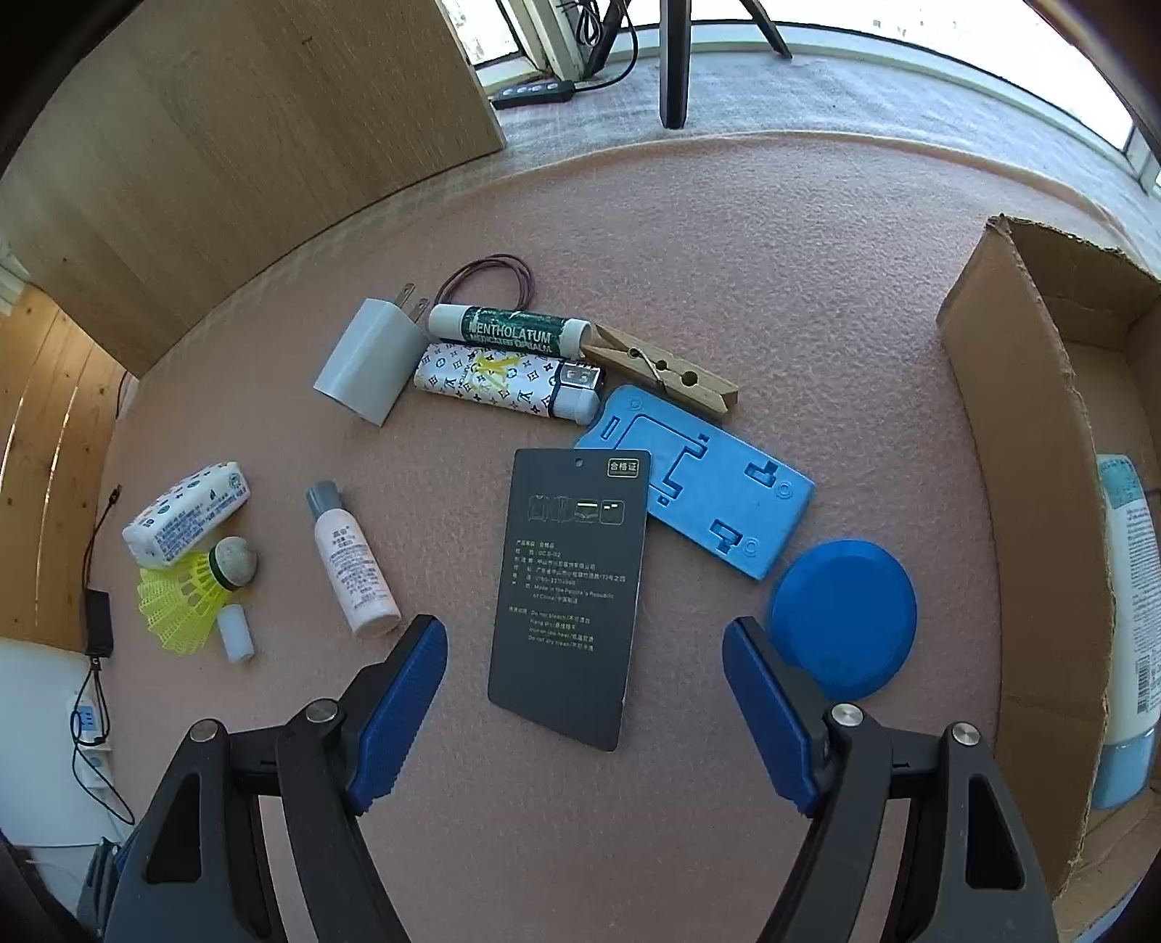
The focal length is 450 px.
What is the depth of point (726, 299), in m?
0.161
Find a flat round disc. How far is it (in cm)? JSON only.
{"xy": [844, 619], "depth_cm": 11.3}
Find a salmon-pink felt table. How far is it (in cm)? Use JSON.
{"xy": [726, 240], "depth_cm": 16.7}
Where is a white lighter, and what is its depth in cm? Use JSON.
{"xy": [509, 383], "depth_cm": 16.4}
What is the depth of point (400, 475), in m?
0.180
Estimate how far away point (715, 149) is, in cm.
18.4
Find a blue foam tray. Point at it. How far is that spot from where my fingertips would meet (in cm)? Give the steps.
Where the fingertips would meet: pixel (586, 627), depth ≈ 12.9 cm
Blue foam tray: pixel (719, 494), depth ≈ 13.8 cm
Forward = object depth − fingertip depth = 13.8 − 12.9 = 0.9 cm
Right of the fingertips ≈ 4.2 cm
Down from the fingertips ≈ -3.9 cm
Total distance = √(forward² + right² + down²) = √(0.9² + 4.2² + (-3.9)²) = 5.8 cm
